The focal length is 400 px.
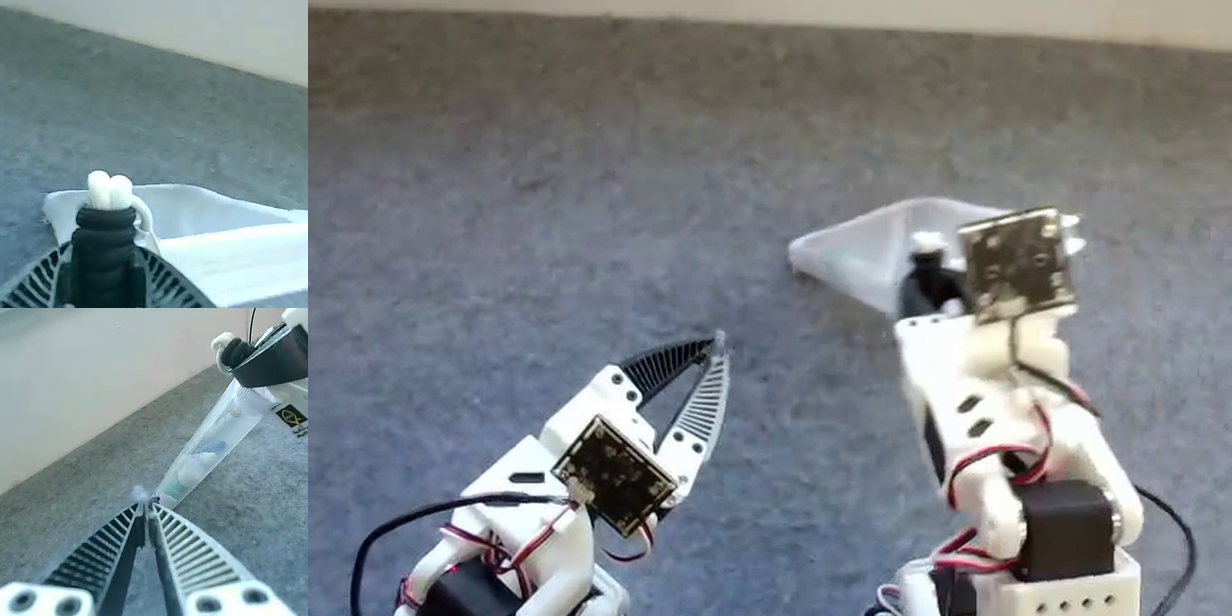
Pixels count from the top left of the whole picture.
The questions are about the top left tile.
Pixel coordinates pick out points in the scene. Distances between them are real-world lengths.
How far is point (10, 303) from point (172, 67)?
1.286 feet

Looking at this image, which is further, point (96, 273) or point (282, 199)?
point (282, 199)

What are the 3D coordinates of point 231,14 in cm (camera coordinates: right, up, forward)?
(8.6, 15.5, 46.2)

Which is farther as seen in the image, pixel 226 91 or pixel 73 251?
pixel 226 91

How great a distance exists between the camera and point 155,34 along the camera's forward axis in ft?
1.628

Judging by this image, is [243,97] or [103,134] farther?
[243,97]

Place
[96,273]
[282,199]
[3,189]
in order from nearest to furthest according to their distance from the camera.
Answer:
[96,273], [3,189], [282,199]

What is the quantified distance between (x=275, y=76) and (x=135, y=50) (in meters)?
0.172

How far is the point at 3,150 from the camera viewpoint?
34.1 centimetres

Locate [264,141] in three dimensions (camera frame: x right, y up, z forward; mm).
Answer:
(110, 13, 411)

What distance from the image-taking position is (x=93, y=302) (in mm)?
112

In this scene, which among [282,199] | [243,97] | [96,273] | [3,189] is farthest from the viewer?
[243,97]

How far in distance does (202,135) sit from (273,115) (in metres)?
0.091

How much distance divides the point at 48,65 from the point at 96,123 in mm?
93

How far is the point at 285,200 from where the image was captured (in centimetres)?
37.1

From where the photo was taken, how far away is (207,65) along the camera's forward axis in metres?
0.466

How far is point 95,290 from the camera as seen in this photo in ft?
0.363

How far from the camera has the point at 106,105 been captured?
398 mm

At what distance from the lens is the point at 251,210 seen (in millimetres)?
355

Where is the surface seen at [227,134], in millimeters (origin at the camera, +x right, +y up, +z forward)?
(74, 20, 407)

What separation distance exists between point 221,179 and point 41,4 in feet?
1.029

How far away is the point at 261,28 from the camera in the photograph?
466 mm

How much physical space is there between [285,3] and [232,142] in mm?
163
